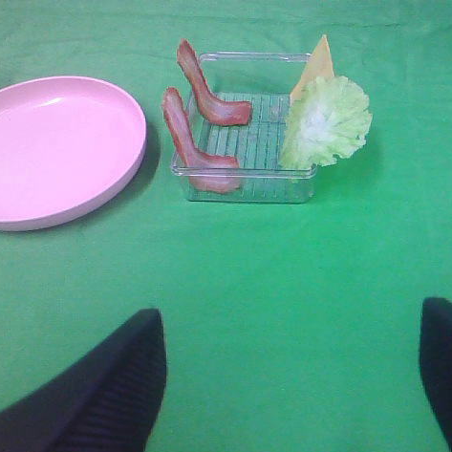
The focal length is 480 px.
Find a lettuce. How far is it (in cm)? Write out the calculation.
Position in the image: (327, 122)
Edge pixels: (286, 117), (369, 130)
Span in pixels = √((369 − 286)² + (130 − 117)²) = 84 px
Actual span ≈ 8.5 cm
Depth = focal length × actual span ÷ span in pixels = 480 × 8.5 ÷ 84 = 48.6 cm
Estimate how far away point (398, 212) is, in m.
0.452
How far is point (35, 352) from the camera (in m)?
0.363
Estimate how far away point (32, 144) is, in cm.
49.8
